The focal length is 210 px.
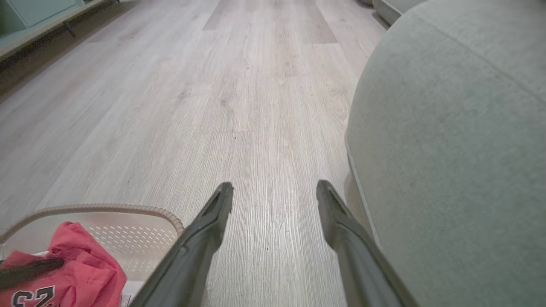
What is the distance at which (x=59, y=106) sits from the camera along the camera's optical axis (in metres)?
0.820

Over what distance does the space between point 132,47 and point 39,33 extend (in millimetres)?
417

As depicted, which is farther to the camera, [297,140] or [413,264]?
[297,140]

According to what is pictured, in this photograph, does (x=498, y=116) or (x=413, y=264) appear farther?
(x=413, y=264)

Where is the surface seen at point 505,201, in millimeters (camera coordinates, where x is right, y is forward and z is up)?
(148, 130, -30)

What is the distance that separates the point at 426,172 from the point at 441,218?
1.62 inches

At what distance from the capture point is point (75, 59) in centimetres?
113.8

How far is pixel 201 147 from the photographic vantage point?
0.609 metres

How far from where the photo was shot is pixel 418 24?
247 millimetres

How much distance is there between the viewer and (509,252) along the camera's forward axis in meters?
0.124

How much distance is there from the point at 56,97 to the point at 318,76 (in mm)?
1100

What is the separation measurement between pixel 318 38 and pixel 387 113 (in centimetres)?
100.0

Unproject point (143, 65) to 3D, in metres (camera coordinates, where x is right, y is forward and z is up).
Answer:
(-0.616, 1.005, 0.423)

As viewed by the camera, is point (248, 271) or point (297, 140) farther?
point (297, 140)

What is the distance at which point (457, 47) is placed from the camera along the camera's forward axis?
0.620 ft

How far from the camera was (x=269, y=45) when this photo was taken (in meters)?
1.070

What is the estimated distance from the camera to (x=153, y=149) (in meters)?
0.618
